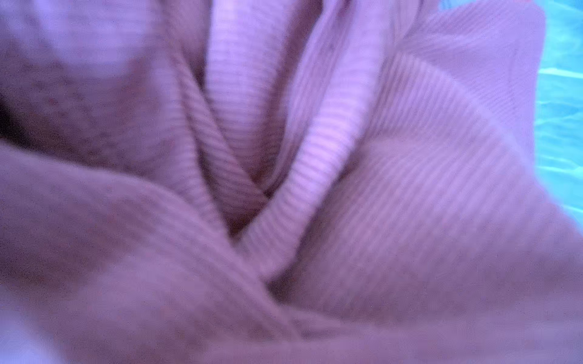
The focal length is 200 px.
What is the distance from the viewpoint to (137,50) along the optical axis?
5.6cm

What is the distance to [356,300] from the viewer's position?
8.3cm

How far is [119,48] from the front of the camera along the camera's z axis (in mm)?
54

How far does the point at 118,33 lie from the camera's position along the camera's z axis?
0.05 meters

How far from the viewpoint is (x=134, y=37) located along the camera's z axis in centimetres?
5.5

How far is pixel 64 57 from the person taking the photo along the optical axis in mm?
51

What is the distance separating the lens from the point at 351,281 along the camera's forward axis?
0.275ft
